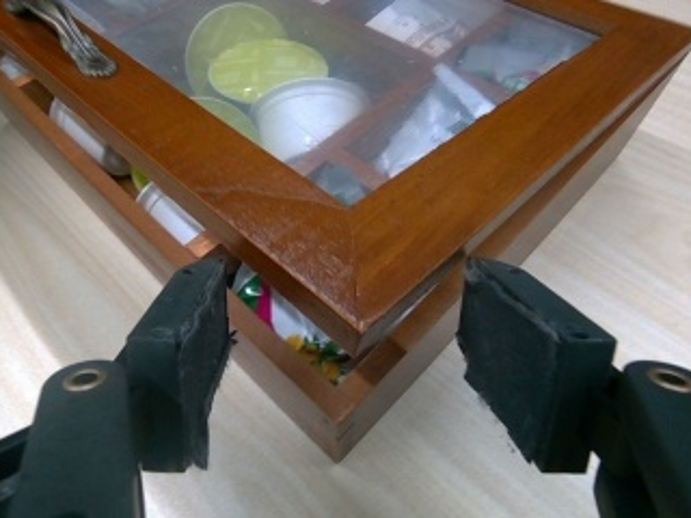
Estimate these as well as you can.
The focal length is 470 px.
The surface at (195, 350) is at a depth of 73 mm.
The surface at (167, 475) is at a depth of 148 mm.
The surface at (616, 78) is at a depth of 165 mm.
The surface at (610, 344) is at a depth of 70 mm.
